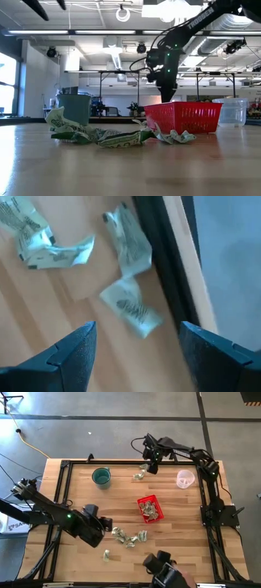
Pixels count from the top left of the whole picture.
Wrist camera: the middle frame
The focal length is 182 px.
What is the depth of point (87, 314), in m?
0.173
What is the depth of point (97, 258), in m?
0.166
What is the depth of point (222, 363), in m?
0.068
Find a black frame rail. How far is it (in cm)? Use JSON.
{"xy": [165, 268], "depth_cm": 16.8}
